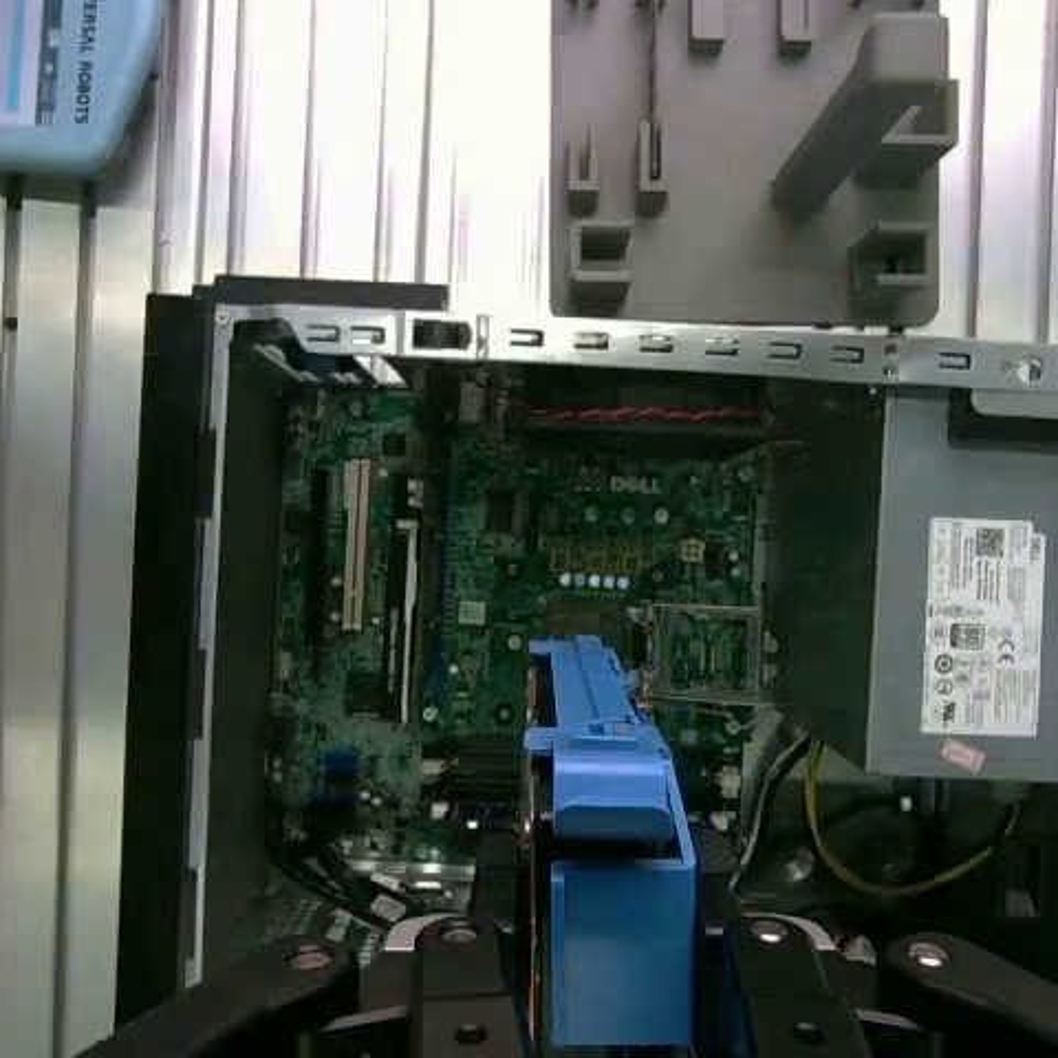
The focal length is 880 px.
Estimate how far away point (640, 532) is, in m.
0.45
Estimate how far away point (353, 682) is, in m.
0.45
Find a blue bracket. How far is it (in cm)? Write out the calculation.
Position in the image: (622, 871)
Edges: (554, 847), (688, 835)
Apparent span = sqrt((688 - 554)**2 + (847 - 835)**2) = 135 px
Physical span ~ 2.0 cm
Depth = focal length * physical span / apparent span = 880 * 2.0 / 135 = 13.0 cm
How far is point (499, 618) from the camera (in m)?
0.45
